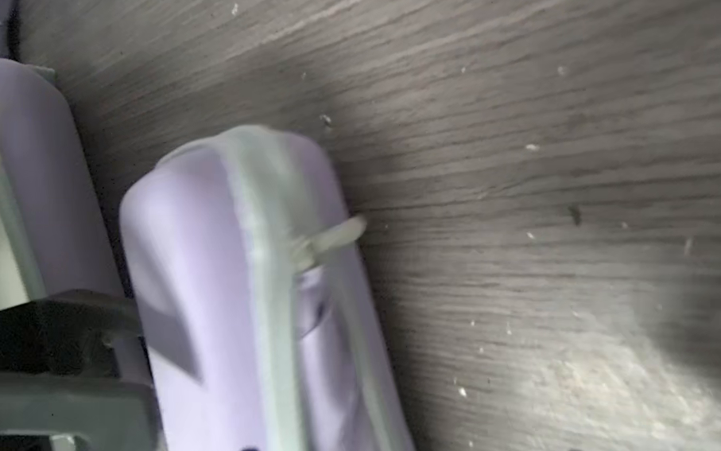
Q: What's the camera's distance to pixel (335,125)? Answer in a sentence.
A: The distance between the lens and pixel (335,125) is 156 mm.
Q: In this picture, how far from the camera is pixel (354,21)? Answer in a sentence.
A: The camera is separated from pixel (354,21) by 141 mm.
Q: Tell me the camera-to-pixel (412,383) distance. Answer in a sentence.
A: Pixel (412,383) appears at a camera distance of 162 mm.
